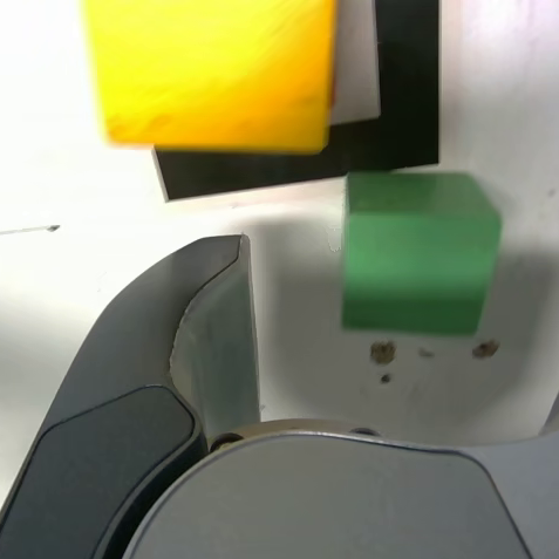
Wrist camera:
Is the green cube at (423, 231) narrow enough for the jaws at an opening of 7.7 cm? -> yes
The yellow cube at (209, 75) is where the green cube at (423, 231) has to end up. Which way does it move, left or right? -> left
Which way in the image, up or down, should the robot move the green cube at (423, 231) to put it at the yellow cube at (209, 75)? -> up
